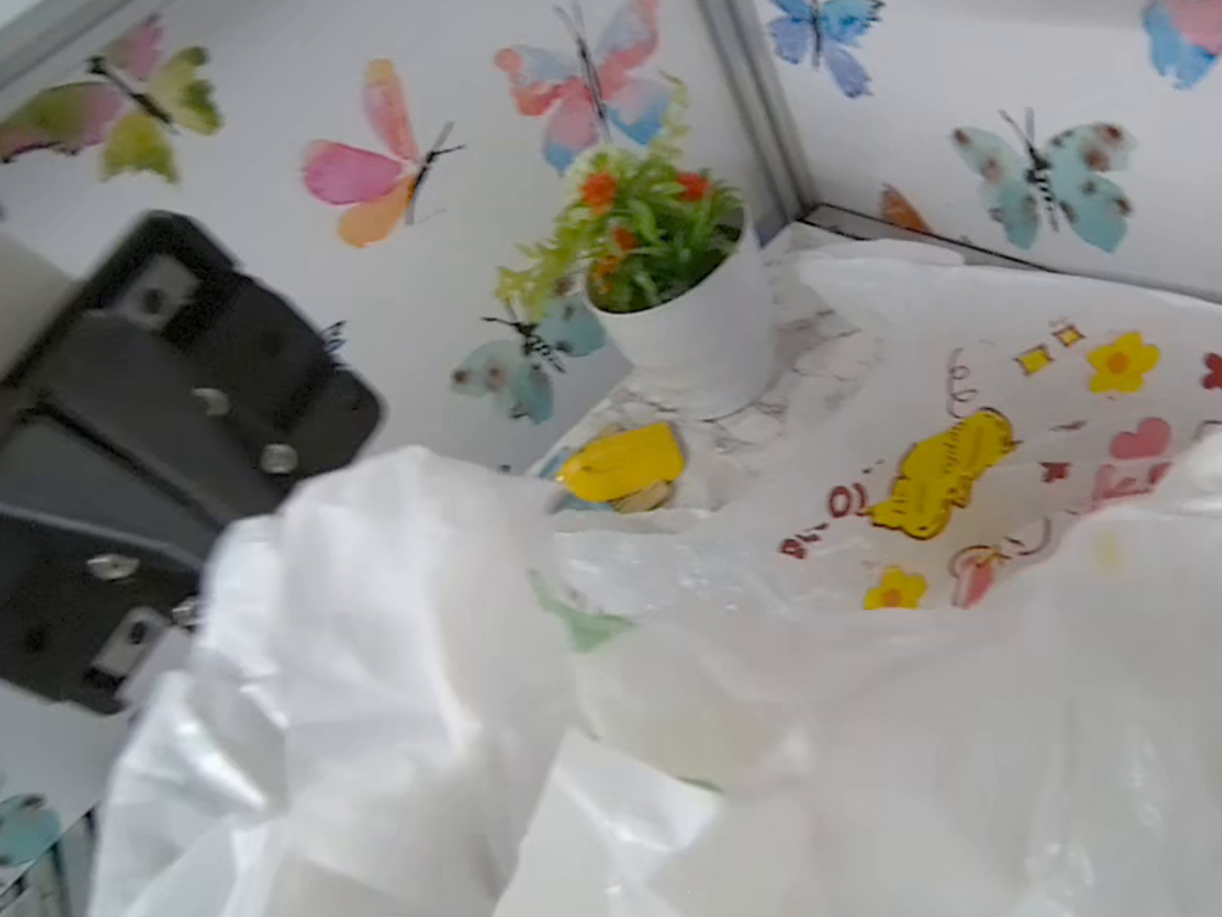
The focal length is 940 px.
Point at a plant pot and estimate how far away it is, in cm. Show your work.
Position in the image: (697, 348)
Edges: (636, 374), (771, 303)
Span in pixels = sqrt((771 - 636)^2 + (374 - 303)^2) = 153 px
True span: about 10.6 cm
Distance from the camera = focal length * true span / span in pixels = 940 * 10.6 / 153 = 65.1 cm
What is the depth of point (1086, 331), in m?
0.540
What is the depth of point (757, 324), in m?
0.667
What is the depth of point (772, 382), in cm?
70.8
